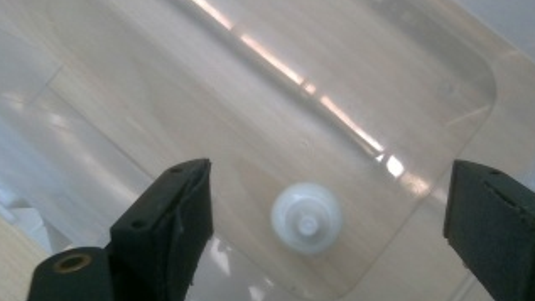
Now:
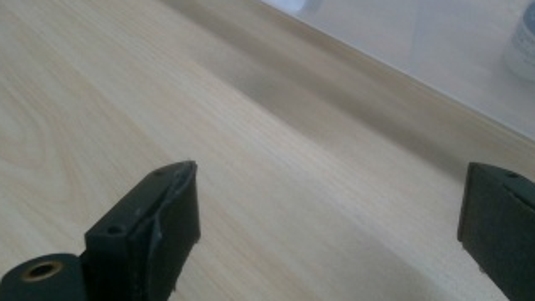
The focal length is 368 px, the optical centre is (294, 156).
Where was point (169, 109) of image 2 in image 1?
out of view
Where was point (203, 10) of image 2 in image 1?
[9, 111]
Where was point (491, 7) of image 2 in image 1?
[284, 141]
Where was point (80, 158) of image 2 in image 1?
out of view
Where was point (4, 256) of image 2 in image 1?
out of view
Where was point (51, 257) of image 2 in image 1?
on the gripper
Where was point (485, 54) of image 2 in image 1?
[267, 199]
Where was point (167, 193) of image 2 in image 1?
on the gripper
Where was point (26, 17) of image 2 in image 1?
out of view
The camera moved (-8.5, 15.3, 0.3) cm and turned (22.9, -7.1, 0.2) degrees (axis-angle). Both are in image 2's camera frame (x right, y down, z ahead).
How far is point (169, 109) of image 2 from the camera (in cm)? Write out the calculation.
In image 1: out of view, so can't triangulate
Depth ≈ 19.1 cm
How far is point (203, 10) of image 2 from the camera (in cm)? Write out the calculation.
In image 1: (9, 111)
Lens distortion: small
Corrected for the turn = (9, 111) rotated by (-22.9, 7.1, -0.2) degrees = (69, 260)
Shift in y = 260 − 10 = 250 px
Pixels from centre = 260 − 156 = 104 px
Depth = (focal length × move down − pixels from centre × move ahead) ÷ shift = (368 × 15.3 − 104 × 0.3) ÷ 250 = (5630.4 − 31.2) ÷ 250 = 5599.2 ÷ 250 = 22.4 cm
